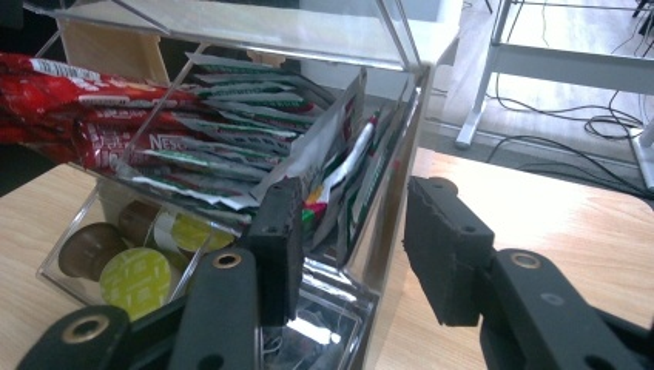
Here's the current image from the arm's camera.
[request] If I drew a straight line from the sachets at (x=255, y=116) to the spot at (x=31, y=338), how long would it be in centimetres?
[reply] That's roughly 32.4 cm.
[request] For this photo, is the sachets at (x=255, y=116) or the spot at (x=540, y=63) closer to the camera?
[reply] Should be the sachets at (x=255, y=116).
[request] Calculate the distance from the spot at (x=512, y=173) to the spot at (x=221, y=100). I need it in centimetres.
[reply] Around 43.8 cm, point to point.
[request] How far apart are the spot at (x=428, y=352) and the spot at (x=540, y=63) in real space, point to point in centimetres?
[reply] Close to 173.0 cm.
[request] Quick one: the spot at (x=31, y=338) nearer the lens than the spot at (x=238, y=26)? (yes/no)
[reply] no
